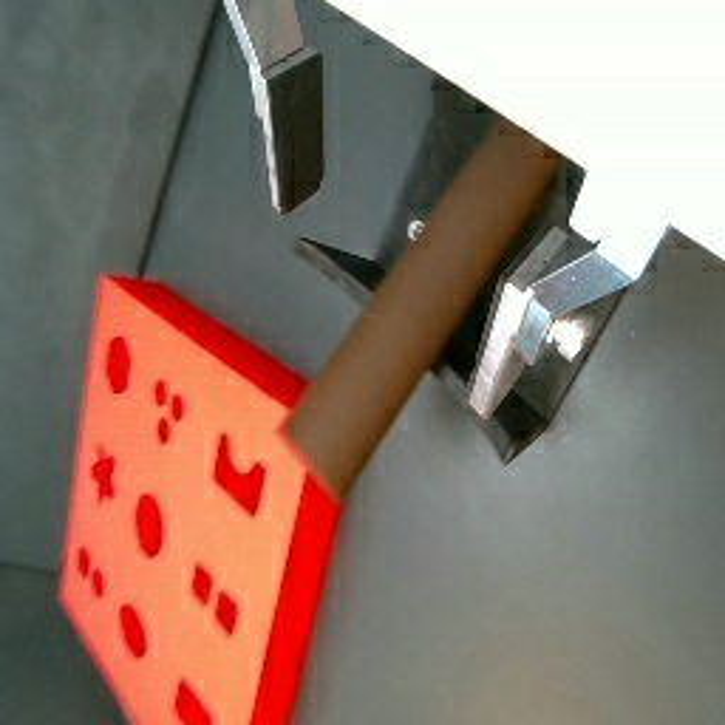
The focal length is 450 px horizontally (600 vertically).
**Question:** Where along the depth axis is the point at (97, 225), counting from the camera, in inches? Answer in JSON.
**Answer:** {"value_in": 14.9}

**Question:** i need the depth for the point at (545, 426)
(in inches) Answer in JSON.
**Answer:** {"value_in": 8.1}

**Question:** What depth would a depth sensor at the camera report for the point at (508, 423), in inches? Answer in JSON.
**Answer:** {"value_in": 6.8}

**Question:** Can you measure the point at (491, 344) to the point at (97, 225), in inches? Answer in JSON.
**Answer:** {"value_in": 14.8}

